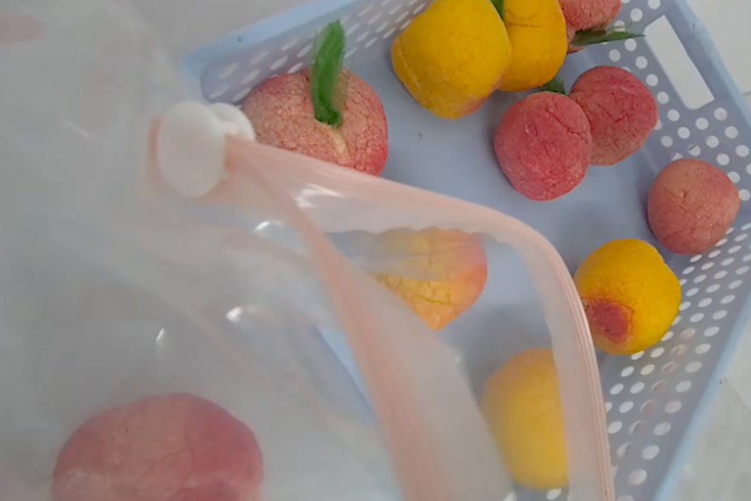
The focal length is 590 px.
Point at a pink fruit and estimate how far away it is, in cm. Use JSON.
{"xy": [618, 105], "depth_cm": 37.1}
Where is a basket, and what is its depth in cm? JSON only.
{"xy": [659, 383], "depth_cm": 32.4}
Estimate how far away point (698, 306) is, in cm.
36.8
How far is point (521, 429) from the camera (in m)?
0.270
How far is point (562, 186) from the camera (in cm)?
34.1
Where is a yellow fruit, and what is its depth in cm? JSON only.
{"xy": [624, 281], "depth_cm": 33.3}
